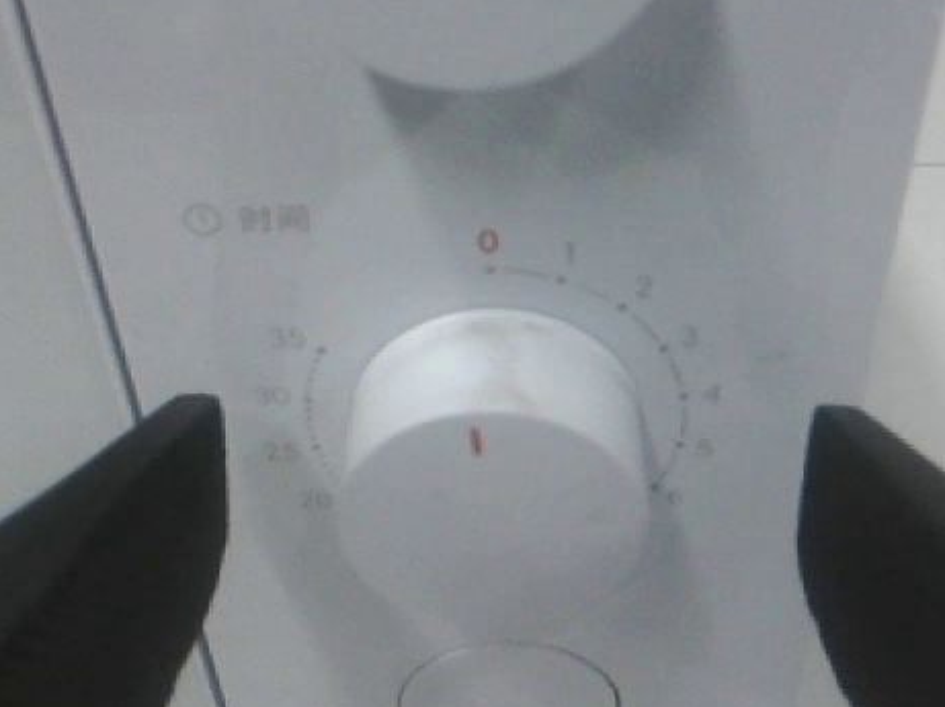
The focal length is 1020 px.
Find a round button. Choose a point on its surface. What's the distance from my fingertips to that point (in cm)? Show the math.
Where the fingertips would meet: at (523, 471), depth ≈ 12.0 cm
Round button: at (507, 695), depth ≈ 16.3 cm
Forward = object depth - fingertip depth = 16.3 - 12.0 = 4.3 cm
Right of the fingertips ≈ -0.2 cm
Down from the fingertips ≈ 4.6 cm
Straight-line distance = sqrt(forward^2 + right^2 + down^2) = sqrt(4.3^2 + (-0.2)^2 + 4.6^2) = 6.3 cm
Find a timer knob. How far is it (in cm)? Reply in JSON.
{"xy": [503, 478], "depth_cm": 11.5}
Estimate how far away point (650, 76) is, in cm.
10.7
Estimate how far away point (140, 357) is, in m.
0.126
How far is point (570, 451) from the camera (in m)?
0.113
